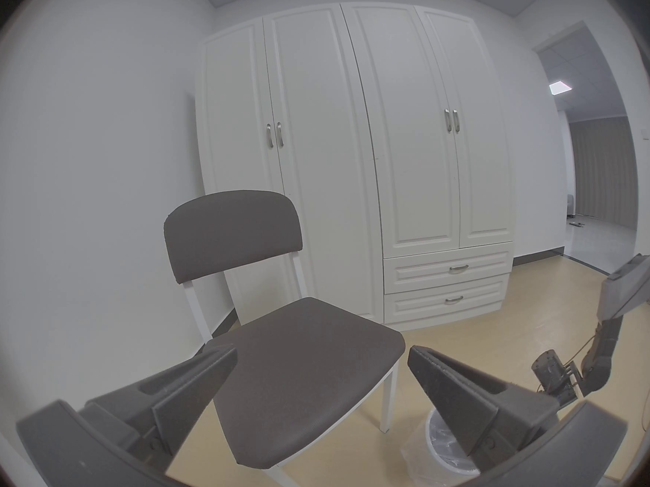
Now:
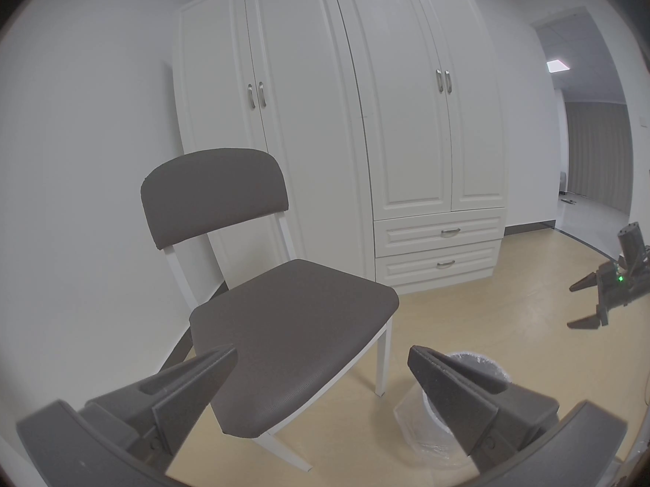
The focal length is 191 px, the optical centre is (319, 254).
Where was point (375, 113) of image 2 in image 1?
[386, 155]
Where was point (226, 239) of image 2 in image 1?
[240, 271]
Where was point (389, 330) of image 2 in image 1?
[395, 369]
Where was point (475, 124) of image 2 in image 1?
[482, 162]
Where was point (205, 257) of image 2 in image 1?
[218, 285]
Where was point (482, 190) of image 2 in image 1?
[490, 226]
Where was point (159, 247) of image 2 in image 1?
[179, 282]
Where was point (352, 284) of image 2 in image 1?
[362, 327]
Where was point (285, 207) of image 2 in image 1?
[299, 248]
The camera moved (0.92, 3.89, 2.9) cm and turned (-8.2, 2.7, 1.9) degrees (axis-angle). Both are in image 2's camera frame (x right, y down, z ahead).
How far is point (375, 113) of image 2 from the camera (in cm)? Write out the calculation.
Same point in image 1: (386, 155)
Lens distortion: too large to triangulate
Depth by eye ≈ 64.3 cm
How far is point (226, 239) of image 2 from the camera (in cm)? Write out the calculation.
Same point in image 1: (240, 271)
Lens distortion: small
Without the rotation = (240, 271) rotated by (8.2, -2.7, -1.9) degrees = (230, 246)
Shift in y = 246 - 239 = 7 px, too small to triangulate
Depth by eye ≈ 87.1 cm
